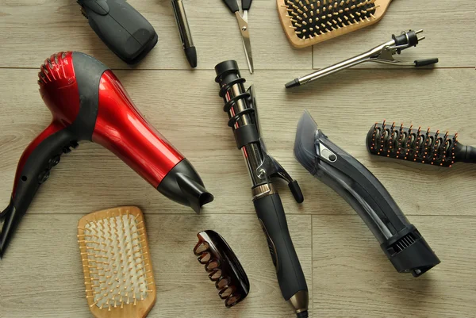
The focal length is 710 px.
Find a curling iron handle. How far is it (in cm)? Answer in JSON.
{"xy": [281, 246], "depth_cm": 75.7}
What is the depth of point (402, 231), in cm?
75.3
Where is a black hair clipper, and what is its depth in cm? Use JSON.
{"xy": [364, 197], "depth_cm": 76.6}
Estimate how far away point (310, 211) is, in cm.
80.2
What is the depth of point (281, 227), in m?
0.759
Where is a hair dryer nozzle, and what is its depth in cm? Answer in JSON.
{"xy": [185, 186], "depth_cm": 74.2}
